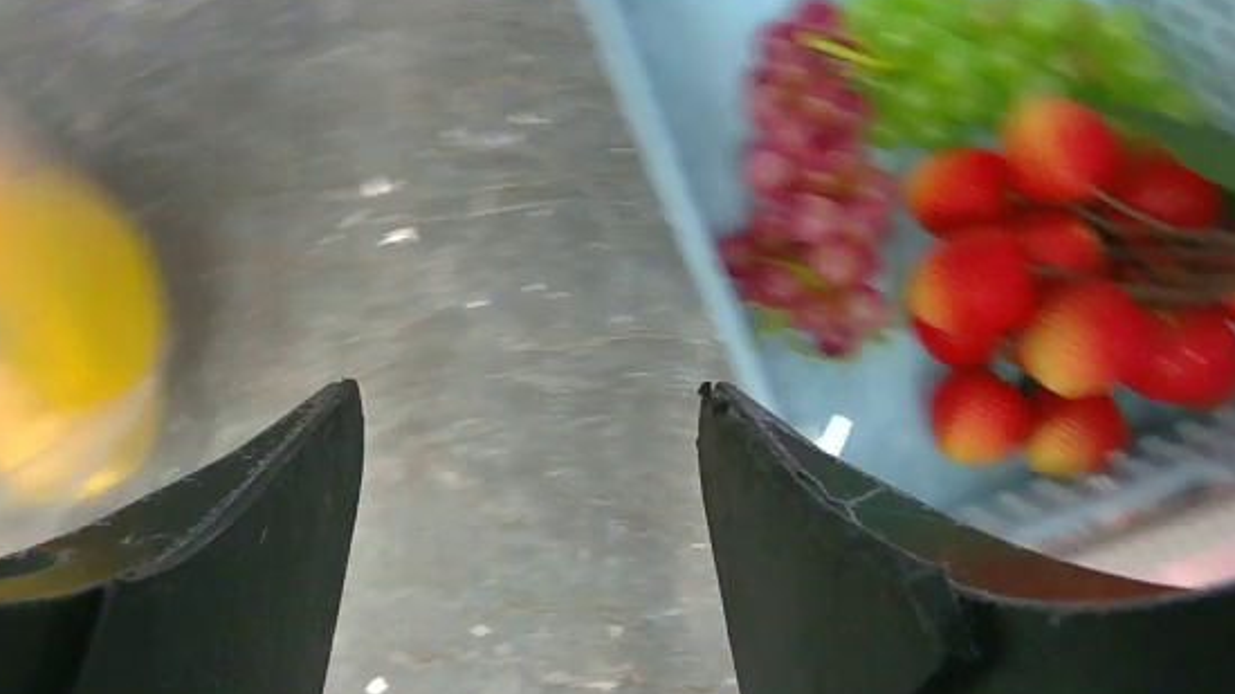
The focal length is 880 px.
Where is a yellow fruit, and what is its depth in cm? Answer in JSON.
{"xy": [72, 275], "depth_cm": 31.5}
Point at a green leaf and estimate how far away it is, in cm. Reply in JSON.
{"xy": [1220, 156], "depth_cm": 27.9}
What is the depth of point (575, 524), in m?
0.383
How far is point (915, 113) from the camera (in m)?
0.340
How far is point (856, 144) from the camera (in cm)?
34.0
